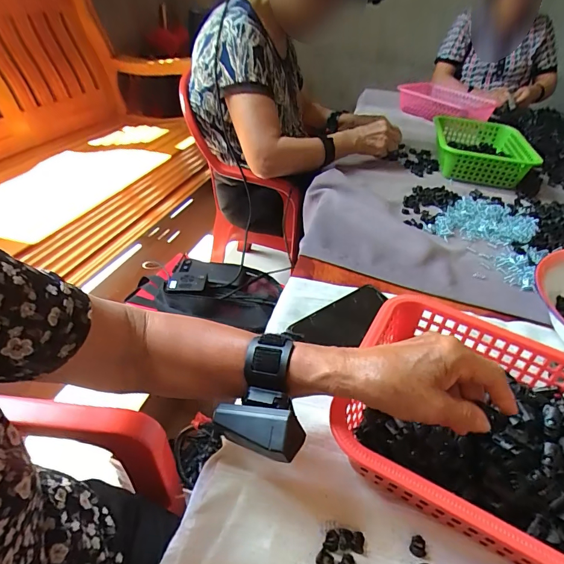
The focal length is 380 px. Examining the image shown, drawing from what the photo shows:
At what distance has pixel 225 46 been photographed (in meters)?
0.712

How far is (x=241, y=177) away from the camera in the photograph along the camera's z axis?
0.837 meters

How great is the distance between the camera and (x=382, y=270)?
1.999 feet

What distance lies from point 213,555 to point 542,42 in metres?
1.972

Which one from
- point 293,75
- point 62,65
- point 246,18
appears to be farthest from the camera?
point 62,65

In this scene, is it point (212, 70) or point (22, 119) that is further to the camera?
point (22, 119)

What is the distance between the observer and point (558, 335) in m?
0.526

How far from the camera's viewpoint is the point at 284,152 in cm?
76.8

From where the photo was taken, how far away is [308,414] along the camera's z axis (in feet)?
1.319

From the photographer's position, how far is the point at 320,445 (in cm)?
37.4

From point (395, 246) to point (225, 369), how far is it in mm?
426

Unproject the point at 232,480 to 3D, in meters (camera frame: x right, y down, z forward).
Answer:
(-0.044, 0.178, 0.343)

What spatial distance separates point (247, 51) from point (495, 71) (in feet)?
4.067

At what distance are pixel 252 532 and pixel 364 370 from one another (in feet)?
0.558

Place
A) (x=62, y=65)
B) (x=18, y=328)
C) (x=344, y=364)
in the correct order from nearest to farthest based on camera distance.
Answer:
(x=18, y=328), (x=344, y=364), (x=62, y=65)

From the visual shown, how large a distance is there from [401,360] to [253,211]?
67.7cm

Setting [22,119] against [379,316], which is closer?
[379,316]

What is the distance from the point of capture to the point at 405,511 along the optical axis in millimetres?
336

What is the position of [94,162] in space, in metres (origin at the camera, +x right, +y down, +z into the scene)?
(-0.610, -0.388, 1.241)

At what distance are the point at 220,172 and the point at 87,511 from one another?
69.1 centimetres

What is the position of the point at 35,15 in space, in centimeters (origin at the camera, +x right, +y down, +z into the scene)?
(-79.6, -86.0, 123.2)

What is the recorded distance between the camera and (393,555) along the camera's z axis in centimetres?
31.2

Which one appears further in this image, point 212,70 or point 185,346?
point 212,70
